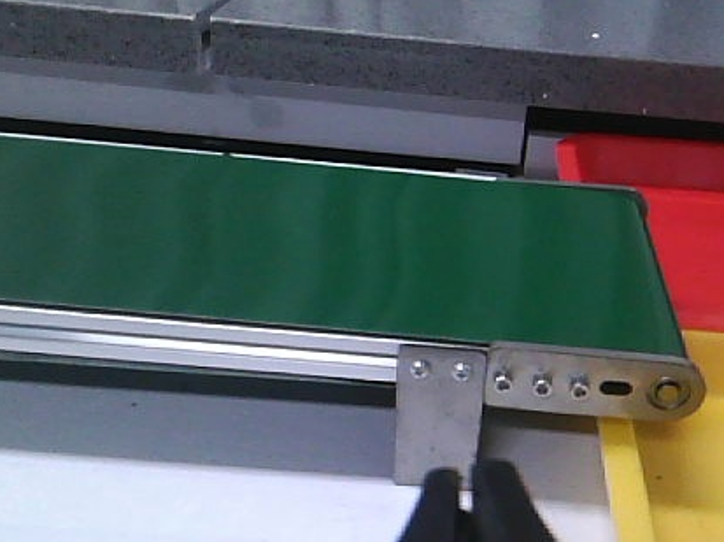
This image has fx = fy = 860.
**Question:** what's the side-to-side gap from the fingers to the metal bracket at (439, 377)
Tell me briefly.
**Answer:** Just about 1.3 centimeters to the left.

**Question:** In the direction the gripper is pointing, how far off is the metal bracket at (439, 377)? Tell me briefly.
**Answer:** About 19.4 centimeters, forward only.

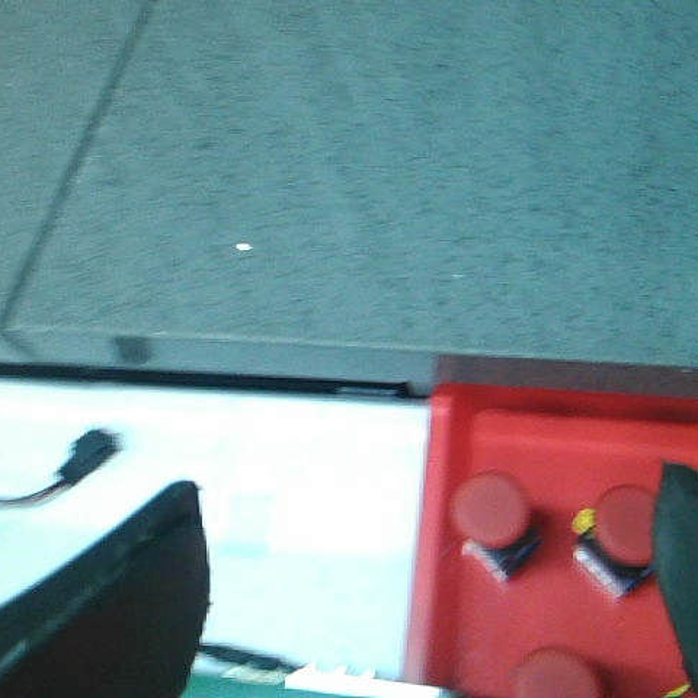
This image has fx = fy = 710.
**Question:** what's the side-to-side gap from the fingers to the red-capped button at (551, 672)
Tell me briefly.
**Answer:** Just about 5.1 centimeters to the right.

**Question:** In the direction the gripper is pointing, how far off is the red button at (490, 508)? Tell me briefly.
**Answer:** About 19.9 centimeters, forward only.

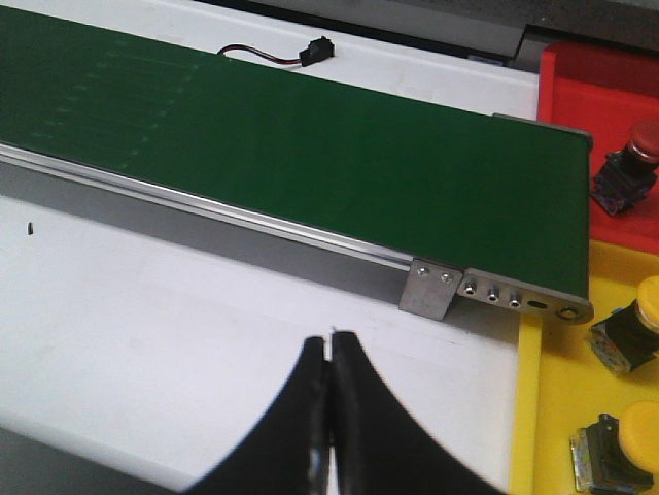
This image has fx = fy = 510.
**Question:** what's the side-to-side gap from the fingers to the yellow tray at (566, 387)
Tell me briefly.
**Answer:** Just about 16.1 centimeters to the right.

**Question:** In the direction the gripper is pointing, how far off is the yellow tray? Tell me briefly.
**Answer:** About 19.7 centimeters, forward only.

